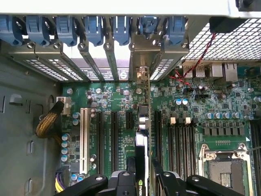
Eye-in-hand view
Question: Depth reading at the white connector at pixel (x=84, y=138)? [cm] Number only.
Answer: 21.7

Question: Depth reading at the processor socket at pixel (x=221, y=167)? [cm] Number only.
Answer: 22.5

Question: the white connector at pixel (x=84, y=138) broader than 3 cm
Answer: no

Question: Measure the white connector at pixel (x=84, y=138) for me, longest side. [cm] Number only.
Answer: 8.6

